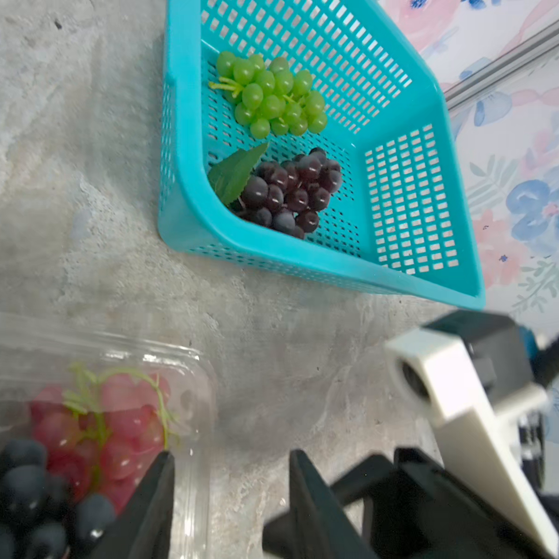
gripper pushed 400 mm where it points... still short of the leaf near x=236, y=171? No.
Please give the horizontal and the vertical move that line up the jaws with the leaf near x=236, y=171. 2 mm to the right and 57 mm up.
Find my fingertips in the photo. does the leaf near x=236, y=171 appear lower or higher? Higher.
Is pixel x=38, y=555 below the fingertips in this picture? Yes.
